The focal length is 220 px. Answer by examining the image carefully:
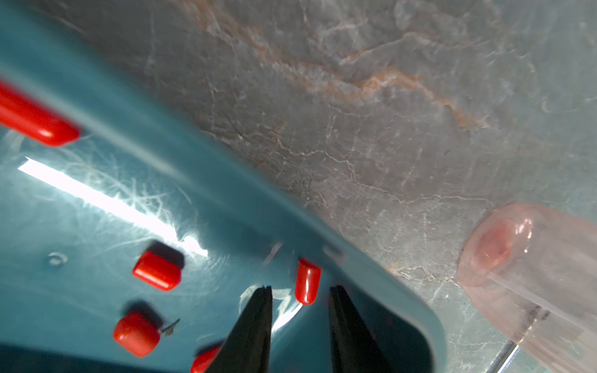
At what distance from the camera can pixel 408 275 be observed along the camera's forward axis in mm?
158

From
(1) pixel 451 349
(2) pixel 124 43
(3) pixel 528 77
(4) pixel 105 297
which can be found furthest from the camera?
(1) pixel 451 349

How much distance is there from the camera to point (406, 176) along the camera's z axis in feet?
0.408

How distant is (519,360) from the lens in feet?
0.950

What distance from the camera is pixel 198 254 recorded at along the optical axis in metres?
0.102

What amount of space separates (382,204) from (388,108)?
0.050m

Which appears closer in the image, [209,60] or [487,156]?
[209,60]

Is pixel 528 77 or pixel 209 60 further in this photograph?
pixel 528 77

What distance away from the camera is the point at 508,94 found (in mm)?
125

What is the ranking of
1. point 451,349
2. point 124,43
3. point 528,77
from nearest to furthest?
point 124,43, point 528,77, point 451,349

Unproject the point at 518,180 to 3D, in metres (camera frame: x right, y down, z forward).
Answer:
(0.156, -0.004, 0.156)

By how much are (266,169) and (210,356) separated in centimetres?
9.9

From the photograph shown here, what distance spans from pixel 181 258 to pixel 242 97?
7.1cm

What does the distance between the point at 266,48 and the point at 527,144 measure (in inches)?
7.02

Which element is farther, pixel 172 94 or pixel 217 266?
pixel 217 266

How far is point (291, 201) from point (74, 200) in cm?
8.2

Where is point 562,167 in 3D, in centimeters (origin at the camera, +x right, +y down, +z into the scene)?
(20.1, -1.4, 16.6)

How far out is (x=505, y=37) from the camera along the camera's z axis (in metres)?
0.110

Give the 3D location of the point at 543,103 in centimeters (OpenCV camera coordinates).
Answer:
(15.3, -4.8, 13.5)

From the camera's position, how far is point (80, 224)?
8.3 cm

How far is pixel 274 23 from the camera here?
0.080 metres

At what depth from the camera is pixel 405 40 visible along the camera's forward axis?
0.096m

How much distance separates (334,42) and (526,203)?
0.630 ft
